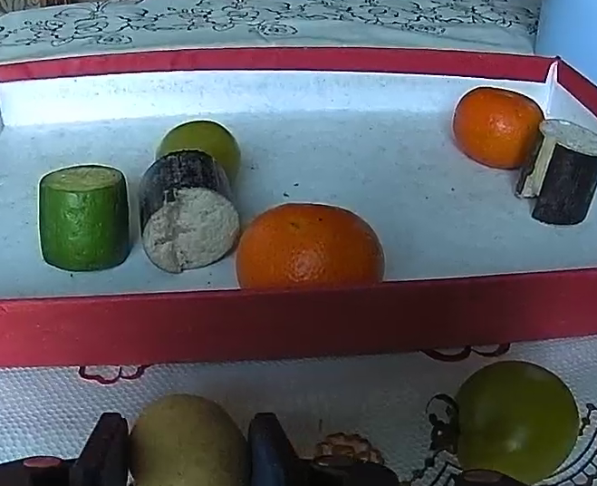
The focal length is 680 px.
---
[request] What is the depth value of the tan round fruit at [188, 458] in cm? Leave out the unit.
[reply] 13.4
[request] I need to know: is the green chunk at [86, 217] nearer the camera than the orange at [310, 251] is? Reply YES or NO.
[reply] NO
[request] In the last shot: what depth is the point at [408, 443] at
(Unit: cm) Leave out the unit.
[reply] 17.8
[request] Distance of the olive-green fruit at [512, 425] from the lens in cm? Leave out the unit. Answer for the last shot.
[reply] 15.5
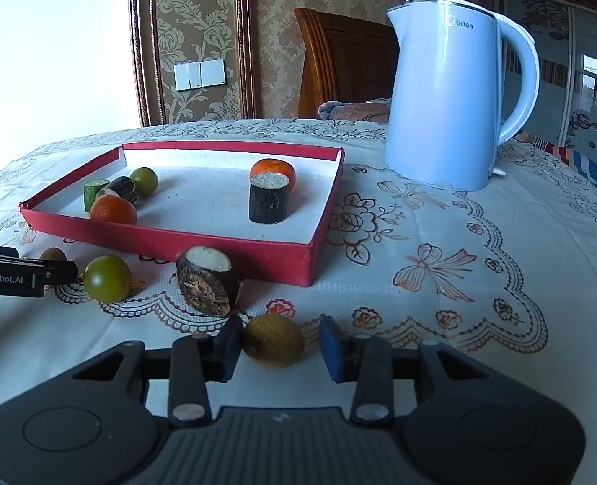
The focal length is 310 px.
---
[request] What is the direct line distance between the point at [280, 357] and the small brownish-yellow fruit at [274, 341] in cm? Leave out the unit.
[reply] 1.0
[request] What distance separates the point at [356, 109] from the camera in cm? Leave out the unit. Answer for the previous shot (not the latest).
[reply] 35.2
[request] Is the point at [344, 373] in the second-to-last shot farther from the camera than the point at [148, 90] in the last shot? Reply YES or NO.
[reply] NO
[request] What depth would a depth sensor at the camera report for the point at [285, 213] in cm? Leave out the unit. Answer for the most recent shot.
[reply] 26.2
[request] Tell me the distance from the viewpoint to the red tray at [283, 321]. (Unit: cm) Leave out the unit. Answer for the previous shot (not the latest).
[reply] 18.9
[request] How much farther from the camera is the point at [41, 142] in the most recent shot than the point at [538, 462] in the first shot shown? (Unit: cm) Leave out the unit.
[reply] 54.4
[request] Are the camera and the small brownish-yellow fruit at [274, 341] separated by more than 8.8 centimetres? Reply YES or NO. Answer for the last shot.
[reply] YES
